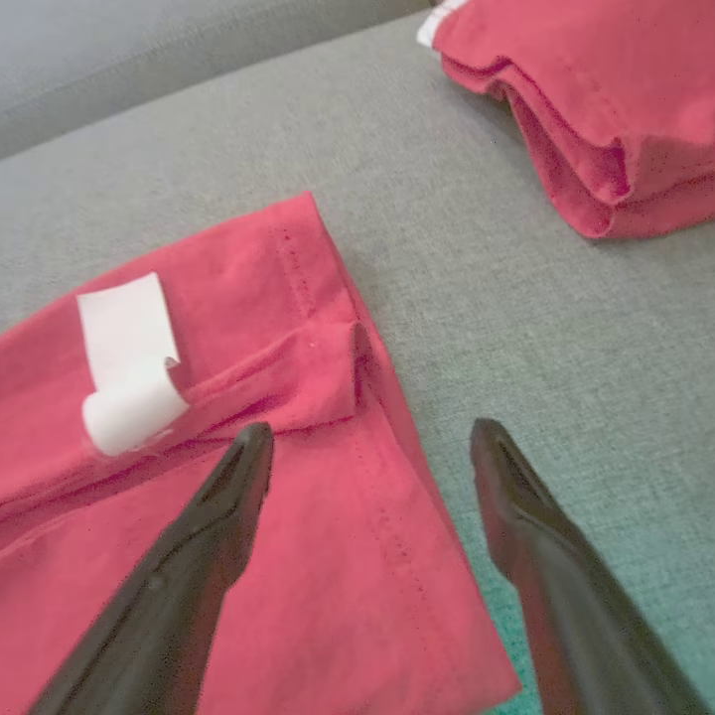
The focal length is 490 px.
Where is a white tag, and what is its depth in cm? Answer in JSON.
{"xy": [131, 408], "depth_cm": 12.8}
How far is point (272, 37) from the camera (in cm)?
43.7
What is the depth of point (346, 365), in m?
0.13
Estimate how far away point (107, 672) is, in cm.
5.5
